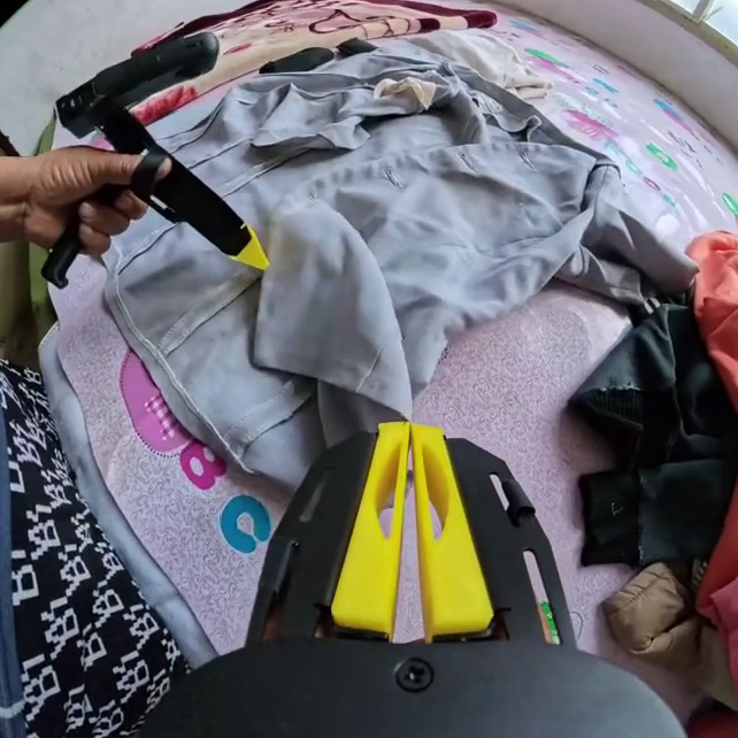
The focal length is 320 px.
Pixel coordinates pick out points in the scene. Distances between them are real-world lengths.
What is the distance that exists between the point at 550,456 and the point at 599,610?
0.533 feet

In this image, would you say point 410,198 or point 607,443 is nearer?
point 607,443

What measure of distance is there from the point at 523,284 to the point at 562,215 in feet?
0.476

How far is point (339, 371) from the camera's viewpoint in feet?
0.761

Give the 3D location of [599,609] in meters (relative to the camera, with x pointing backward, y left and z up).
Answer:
(-0.190, -0.211, -0.216)

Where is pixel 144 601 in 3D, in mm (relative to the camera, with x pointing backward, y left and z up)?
(-199, 211, -193)

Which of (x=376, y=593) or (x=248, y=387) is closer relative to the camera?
(x=376, y=593)

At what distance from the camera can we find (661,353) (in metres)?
0.241

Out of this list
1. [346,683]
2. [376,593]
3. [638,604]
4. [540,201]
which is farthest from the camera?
[540,201]

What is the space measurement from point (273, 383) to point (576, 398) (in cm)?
26.5

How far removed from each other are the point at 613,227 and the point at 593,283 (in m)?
0.082

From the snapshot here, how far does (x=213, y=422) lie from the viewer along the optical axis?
0.250 metres

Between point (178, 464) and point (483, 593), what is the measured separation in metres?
0.268

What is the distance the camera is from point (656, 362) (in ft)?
0.782

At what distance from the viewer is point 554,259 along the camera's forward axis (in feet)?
0.895

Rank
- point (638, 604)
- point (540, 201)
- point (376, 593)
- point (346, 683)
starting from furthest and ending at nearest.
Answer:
point (540, 201), point (638, 604), point (376, 593), point (346, 683)

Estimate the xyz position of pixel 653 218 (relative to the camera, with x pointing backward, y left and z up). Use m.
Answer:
(-0.379, -0.461, 0.279)

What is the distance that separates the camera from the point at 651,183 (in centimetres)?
41.7

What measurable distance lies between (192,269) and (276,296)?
12.6cm

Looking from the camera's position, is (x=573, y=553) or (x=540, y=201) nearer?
(x=573, y=553)

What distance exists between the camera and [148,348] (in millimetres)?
277

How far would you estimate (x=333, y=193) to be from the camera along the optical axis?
0.335 m

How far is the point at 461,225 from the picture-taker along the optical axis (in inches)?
12.39
